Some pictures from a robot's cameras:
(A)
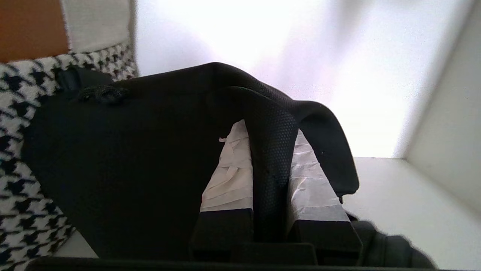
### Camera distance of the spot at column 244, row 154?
10.8 cm

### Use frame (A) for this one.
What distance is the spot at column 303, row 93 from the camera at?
56.7 cm

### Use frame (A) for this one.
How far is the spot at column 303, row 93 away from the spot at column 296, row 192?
51.0 cm

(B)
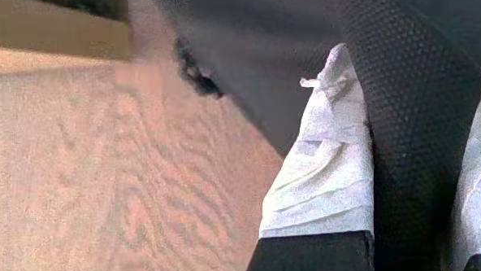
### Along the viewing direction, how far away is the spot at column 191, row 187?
60.5 cm

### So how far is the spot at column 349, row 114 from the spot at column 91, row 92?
55.5 cm

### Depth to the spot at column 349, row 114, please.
10.2 cm

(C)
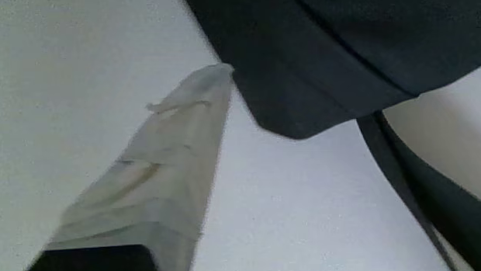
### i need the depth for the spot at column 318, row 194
22.6 cm

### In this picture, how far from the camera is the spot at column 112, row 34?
23.5 cm

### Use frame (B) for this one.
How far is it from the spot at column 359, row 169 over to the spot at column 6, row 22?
36.8 cm

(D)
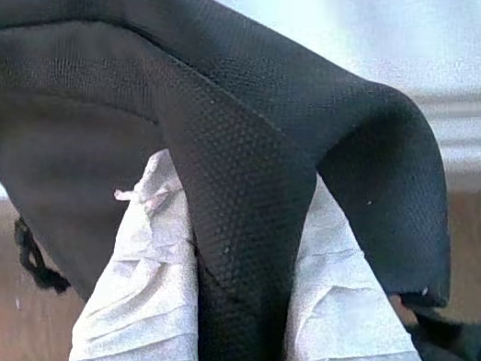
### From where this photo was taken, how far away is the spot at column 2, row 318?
67.7 cm

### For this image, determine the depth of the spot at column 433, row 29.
81.8 cm

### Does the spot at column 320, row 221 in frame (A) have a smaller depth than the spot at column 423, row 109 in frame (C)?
Yes

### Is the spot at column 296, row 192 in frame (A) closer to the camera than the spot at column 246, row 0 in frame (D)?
Yes

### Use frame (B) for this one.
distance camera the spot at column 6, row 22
39.9 cm

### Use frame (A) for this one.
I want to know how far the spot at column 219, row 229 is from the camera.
7.4 cm

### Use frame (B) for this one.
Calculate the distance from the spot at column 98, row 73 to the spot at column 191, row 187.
16.2 cm

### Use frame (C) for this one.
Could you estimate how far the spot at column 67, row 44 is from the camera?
23.5 cm

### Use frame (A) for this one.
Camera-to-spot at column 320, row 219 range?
7.9 cm

